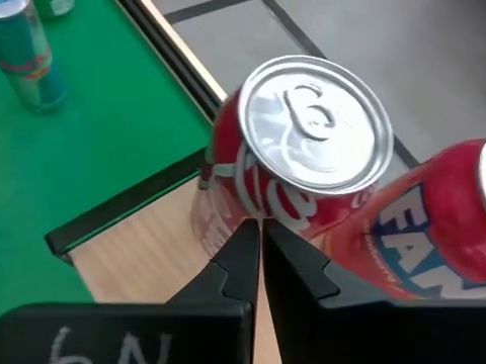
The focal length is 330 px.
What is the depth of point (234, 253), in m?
0.08
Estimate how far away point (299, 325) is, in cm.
6.9
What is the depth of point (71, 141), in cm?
37.3
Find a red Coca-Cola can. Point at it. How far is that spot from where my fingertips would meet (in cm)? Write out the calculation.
Where the fingertips would meet: at (266, 235), depth ≈ 10.9 cm
Red Coca-Cola can: at (299, 155), depth ≈ 10.3 cm
Ahead = object depth - fingertip depth = 10.3 - 10.9 = -0.6 cm
Right of the fingertips ≈ 1.0 cm
Down from the fingertips ≈ -2.6 cm
Distance = √(ahead² + right² + down²) = √((-0.6)² + 1.0² + (-2.6)²) = 2.8 cm
